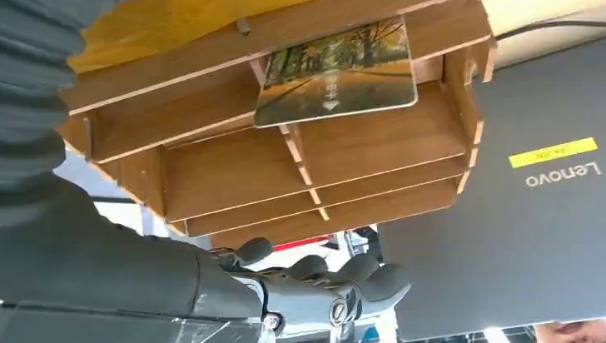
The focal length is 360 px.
extra camera distance the spot at pixel [419, 261] compared to the spot at pixel [140, 138] (inches): 6.2
depth at the spot at pixel [142, 139] (inches): 7.2
which nearer the spot at pixel [232, 50] vs the spot at pixel [513, 141]: spot at pixel [232, 50]
depth to the spot at pixel [544, 62] (inches): 13.8
